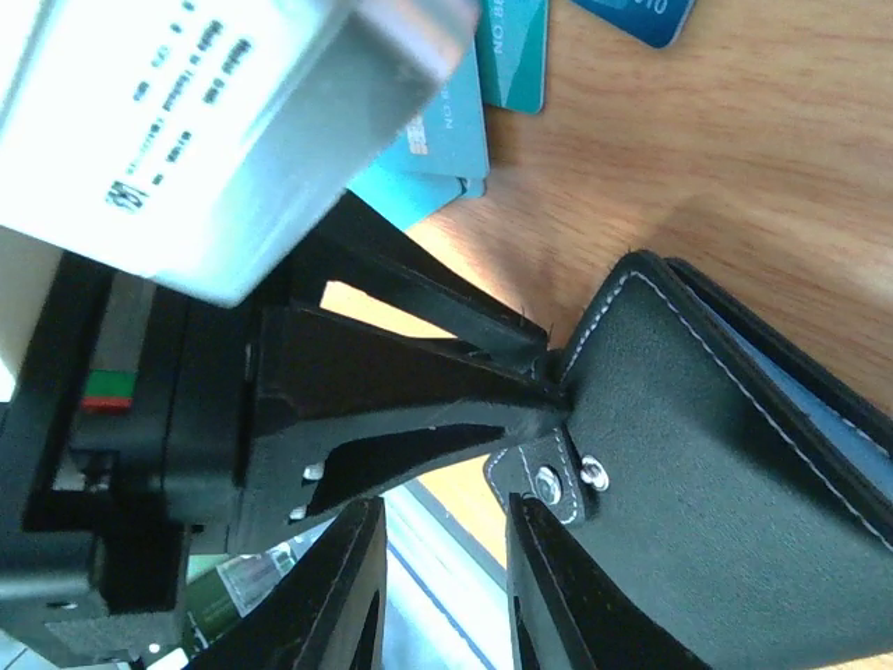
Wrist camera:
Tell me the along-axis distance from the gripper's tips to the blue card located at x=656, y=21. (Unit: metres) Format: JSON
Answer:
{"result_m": 0.031}
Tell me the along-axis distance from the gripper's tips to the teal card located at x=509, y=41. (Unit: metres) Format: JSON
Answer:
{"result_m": 0.060}
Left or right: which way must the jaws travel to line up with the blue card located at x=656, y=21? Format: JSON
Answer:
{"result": "right"}
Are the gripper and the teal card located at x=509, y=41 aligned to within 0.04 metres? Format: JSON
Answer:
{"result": false}
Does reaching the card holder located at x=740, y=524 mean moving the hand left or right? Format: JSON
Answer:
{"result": "right"}
